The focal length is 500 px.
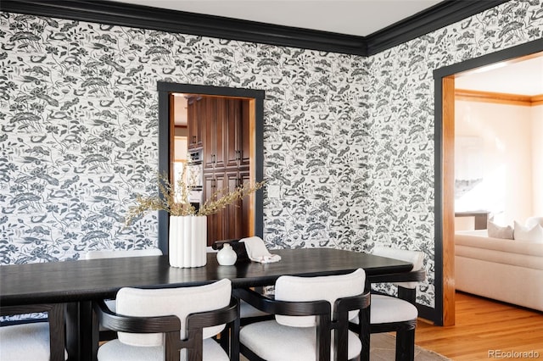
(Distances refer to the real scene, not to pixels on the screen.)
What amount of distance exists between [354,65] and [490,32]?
168 centimetres

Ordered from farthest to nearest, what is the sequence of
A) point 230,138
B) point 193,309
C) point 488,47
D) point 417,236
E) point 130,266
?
point 230,138, point 417,236, point 488,47, point 130,266, point 193,309

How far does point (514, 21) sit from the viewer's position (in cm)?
386

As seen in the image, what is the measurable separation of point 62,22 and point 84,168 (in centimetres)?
127

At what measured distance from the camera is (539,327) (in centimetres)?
450

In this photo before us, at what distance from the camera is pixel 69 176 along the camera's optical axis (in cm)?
434

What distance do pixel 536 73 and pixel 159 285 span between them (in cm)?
673

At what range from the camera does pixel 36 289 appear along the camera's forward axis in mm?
2152

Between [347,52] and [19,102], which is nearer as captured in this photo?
[19,102]

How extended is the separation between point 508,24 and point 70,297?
367cm

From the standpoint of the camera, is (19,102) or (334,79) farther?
(334,79)

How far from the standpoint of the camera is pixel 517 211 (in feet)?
29.6

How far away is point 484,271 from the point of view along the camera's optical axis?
551 centimetres

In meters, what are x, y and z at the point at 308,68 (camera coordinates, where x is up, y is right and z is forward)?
(1.18, 0.39, 5.27)

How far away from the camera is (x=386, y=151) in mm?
5297

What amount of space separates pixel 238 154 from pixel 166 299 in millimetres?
3825

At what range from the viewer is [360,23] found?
495 centimetres

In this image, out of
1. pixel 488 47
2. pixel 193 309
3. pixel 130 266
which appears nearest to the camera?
pixel 193 309

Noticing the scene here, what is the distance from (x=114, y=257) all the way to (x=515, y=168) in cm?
799

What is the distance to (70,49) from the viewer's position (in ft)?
14.2

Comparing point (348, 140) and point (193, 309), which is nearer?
point (193, 309)

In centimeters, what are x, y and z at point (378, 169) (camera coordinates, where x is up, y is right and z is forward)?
(11, 116, 541)

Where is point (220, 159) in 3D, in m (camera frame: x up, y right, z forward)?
(0.26, -0.64, 6.22)
